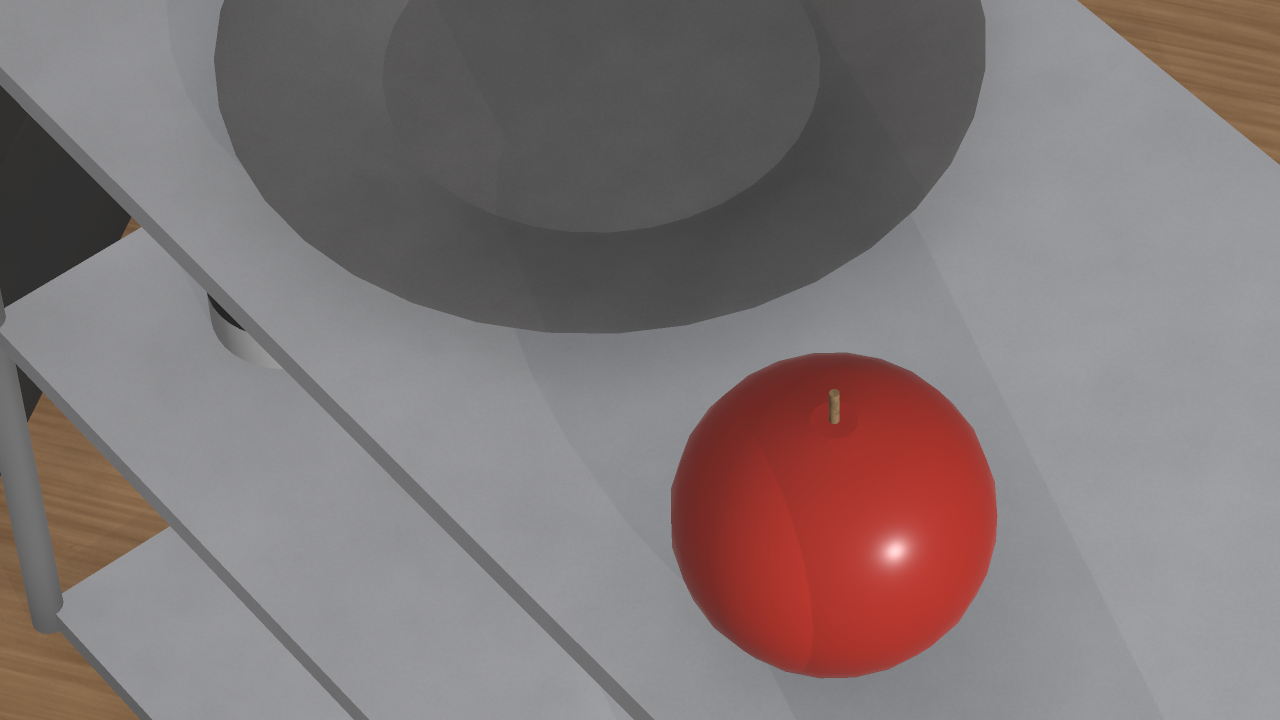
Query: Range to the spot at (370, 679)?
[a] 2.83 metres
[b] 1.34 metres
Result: [b] 1.34 metres
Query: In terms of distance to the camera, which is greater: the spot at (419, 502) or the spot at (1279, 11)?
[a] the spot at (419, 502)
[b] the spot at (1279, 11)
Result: [b] the spot at (1279, 11)
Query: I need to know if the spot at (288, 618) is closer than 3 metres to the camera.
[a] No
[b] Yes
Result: [b] Yes
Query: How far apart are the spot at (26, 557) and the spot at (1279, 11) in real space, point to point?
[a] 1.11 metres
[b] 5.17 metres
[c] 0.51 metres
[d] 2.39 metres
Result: [c] 0.51 metres
